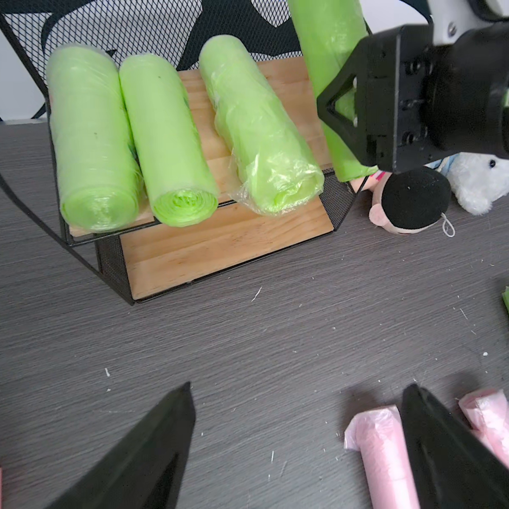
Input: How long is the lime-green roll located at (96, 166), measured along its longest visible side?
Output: about 0.141 m
